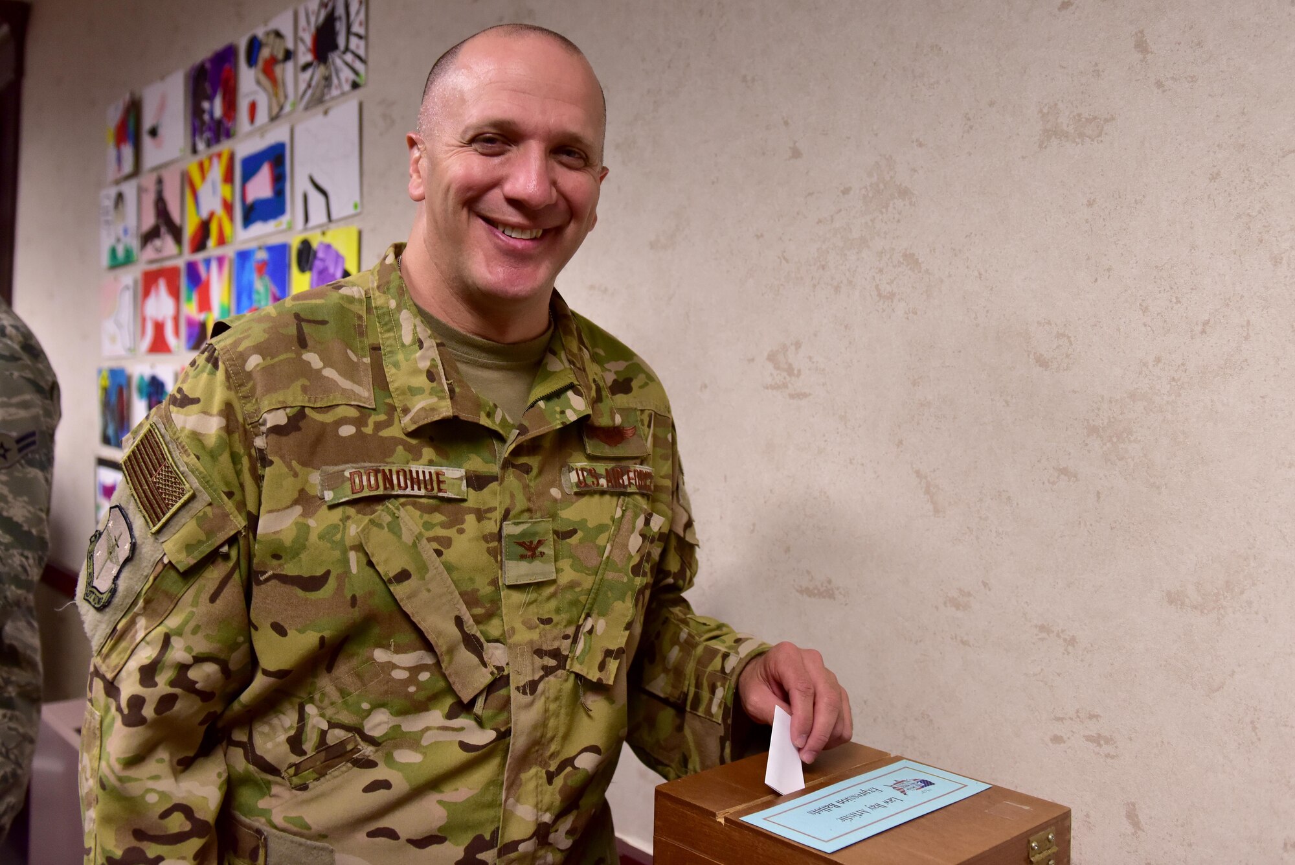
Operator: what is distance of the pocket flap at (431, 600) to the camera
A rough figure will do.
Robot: 122 centimeters
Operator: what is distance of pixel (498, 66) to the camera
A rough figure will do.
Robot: 123 centimeters
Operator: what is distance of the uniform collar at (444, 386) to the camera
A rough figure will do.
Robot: 124 centimeters
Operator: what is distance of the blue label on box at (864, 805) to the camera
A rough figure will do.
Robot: 111 centimeters
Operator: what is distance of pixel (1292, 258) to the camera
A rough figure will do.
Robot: 121 centimeters
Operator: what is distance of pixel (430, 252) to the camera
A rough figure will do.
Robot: 128 centimeters
